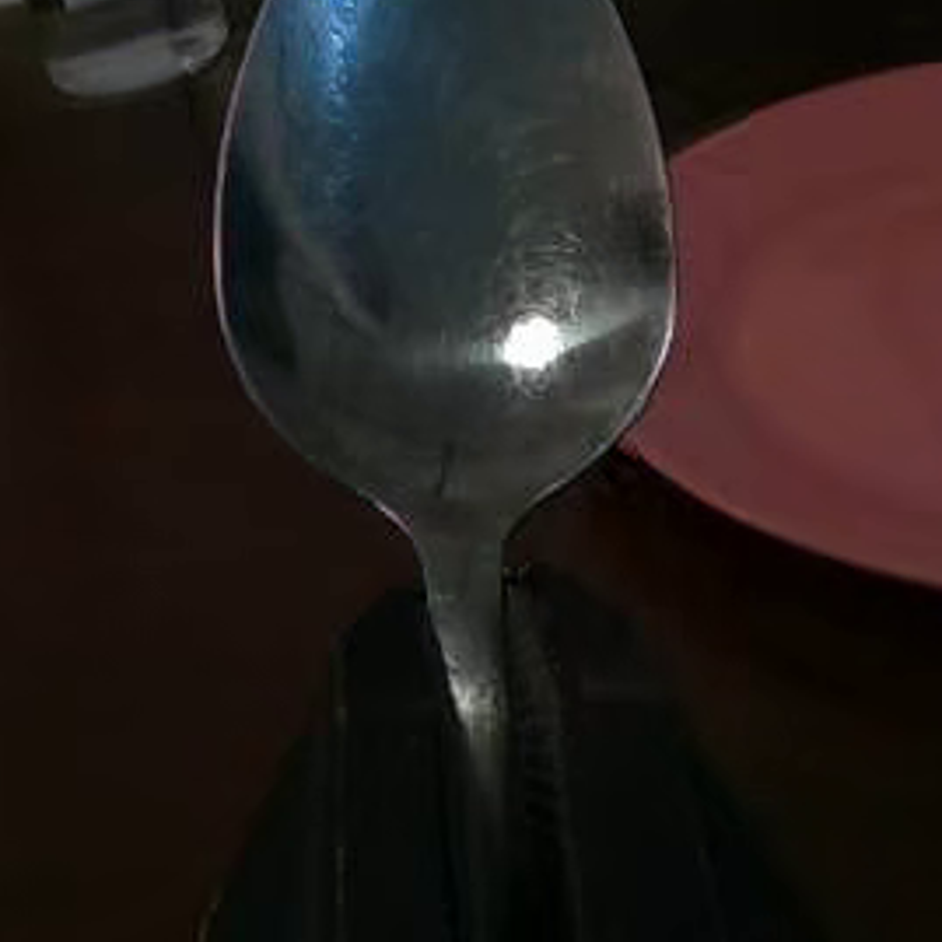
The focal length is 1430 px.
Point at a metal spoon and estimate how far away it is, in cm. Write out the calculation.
Position in the image: (446, 190)
Edges: (215, 285), (674, 285)
Apparent size = 674 - 215 = 459 px
Real size ≈ 3.9 cm
Distance from the camera = focal length × real size / apparent size = 1430 × 3.9 / 459 = 12.2 cm
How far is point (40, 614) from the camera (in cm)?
28.5
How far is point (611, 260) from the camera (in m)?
0.12
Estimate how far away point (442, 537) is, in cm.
10.9
